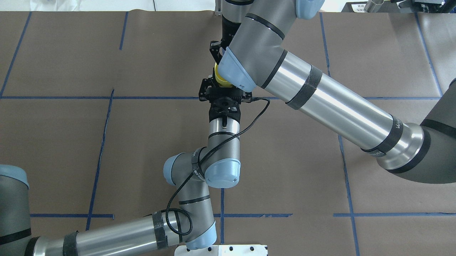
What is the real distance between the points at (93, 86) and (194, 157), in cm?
58.2
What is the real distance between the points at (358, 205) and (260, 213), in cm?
30.4
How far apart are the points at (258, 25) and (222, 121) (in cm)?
24.7
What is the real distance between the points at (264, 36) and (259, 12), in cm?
3.7
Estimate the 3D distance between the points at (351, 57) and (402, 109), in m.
0.266
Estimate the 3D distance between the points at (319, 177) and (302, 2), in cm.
57.7
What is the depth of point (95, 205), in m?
0.764
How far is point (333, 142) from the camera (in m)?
0.842
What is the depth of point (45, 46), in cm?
97.6
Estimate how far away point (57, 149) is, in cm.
82.2
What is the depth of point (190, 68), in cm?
94.2
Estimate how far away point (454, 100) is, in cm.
41.9
